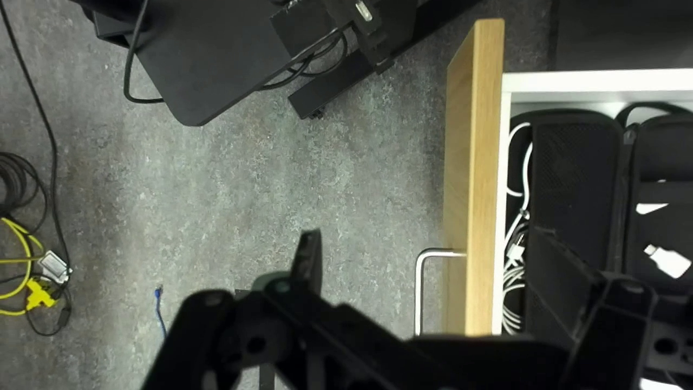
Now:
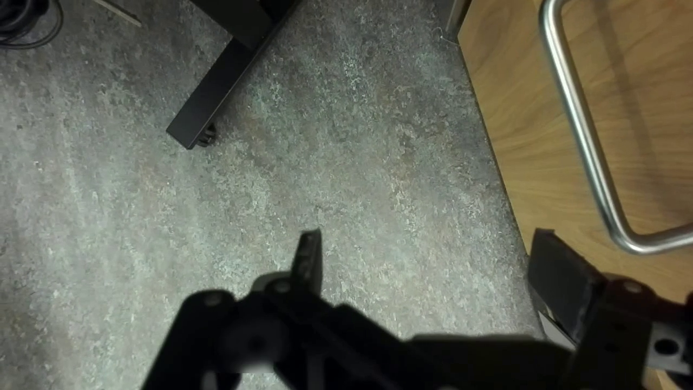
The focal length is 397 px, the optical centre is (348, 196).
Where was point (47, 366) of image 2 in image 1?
[118, 252]
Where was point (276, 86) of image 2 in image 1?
[388, 89]
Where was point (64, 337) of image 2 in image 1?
[139, 233]
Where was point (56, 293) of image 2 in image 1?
[142, 196]
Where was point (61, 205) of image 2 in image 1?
[168, 123]
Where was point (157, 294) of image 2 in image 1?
[231, 225]
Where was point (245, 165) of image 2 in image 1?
[340, 145]
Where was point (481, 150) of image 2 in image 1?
hidden
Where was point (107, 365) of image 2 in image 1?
[171, 266]
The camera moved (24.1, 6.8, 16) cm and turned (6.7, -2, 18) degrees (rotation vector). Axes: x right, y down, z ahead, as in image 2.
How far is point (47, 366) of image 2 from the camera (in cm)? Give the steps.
In image 1: (118, 252)
Lens distortion: small
With the camera's turn undone = (118, 252) rotated by (-6.7, 2, -18) degrees = (165, 366)
Disparity in x = 165 - 47 = 118 px
Pixels from centre = 165 - 348 = -183 px
Depth = (focal length · move right - pixels from centre · move ahead) / disparity = (397 · 24.1 - (-183) · 16) / 118 = (9567.7 - (-2928)) / 118 = 12495.7 / 118 = 105.9 cm
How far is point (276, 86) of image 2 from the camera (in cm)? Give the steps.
In image 1: (388, 89)
Lens distortion: small
With the camera's turn undone = (388, 89) rotated by (-6.7, 2, -18) degrees = (373, 128)
Disparity in x = 373 - 276 = 97 px
Pixels from centre = 373 - 348 = 25 px
Depth = (focal length · move right - pixels from centre · move ahead) / disparity = (397 · 24.1 - 25 · 16) / 97 = (9567.7 - 400) / 97 = 9167.7 / 97 = 94.5 cm
